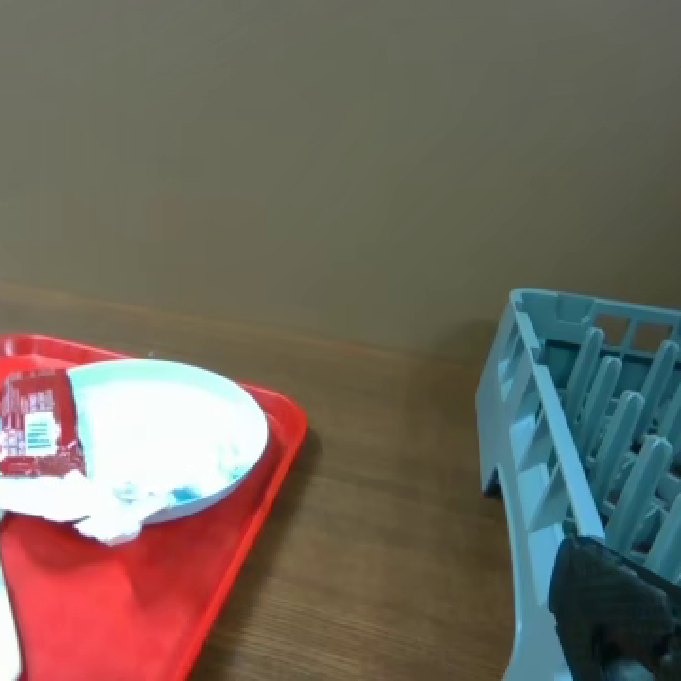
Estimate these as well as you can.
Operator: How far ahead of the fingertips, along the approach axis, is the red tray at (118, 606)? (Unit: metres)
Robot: 0.154 metres
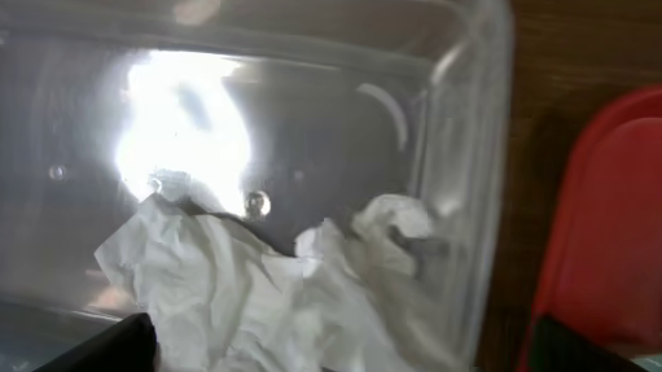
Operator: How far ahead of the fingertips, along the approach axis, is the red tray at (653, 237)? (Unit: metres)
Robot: 0.116 metres
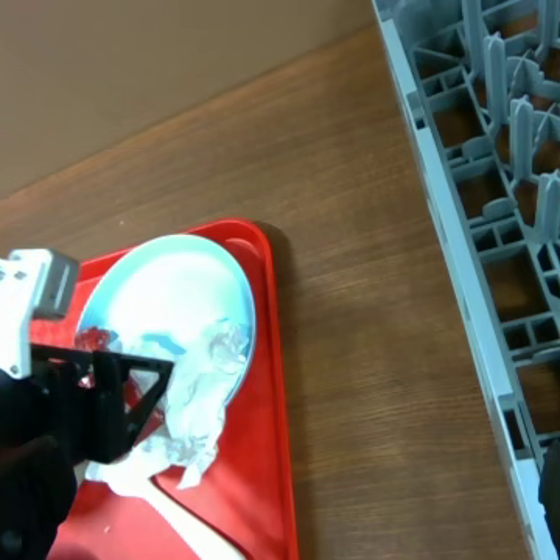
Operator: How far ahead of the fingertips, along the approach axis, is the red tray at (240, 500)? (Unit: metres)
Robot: 0.197 metres
